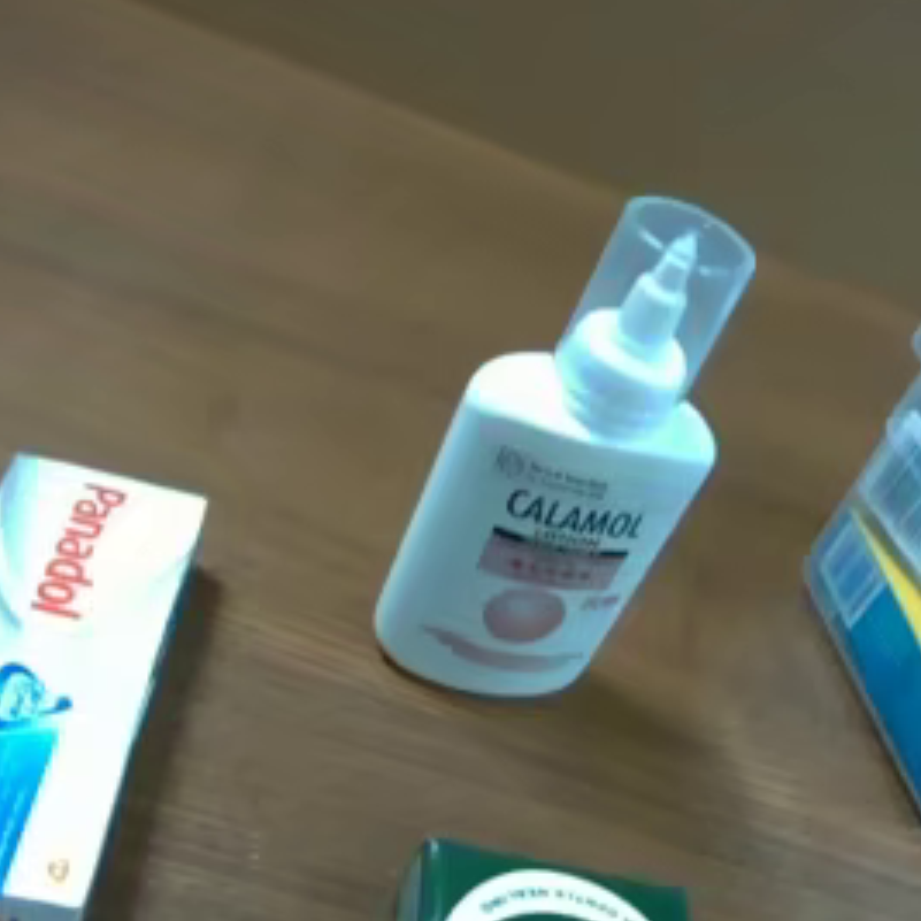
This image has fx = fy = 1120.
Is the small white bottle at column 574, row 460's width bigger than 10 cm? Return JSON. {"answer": false}
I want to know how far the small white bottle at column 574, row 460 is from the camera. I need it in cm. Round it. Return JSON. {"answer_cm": 25}
